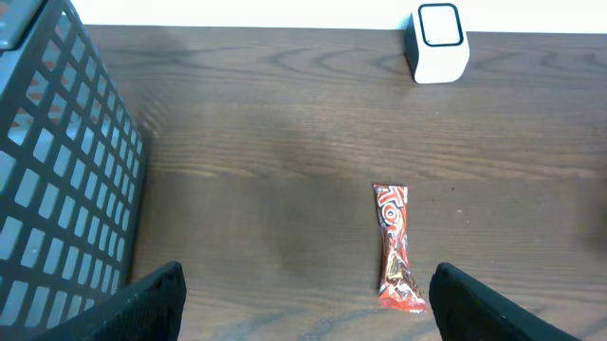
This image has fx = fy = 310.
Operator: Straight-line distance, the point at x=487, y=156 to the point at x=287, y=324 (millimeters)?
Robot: 388 millimeters.
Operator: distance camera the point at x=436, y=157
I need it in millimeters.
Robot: 480 millimeters.
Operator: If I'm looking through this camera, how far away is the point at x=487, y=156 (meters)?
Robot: 0.483 meters.
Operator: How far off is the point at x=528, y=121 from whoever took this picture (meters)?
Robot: 0.518 meters.
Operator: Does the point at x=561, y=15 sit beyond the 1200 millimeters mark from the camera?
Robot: No.
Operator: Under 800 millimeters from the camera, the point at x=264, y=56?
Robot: Yes.
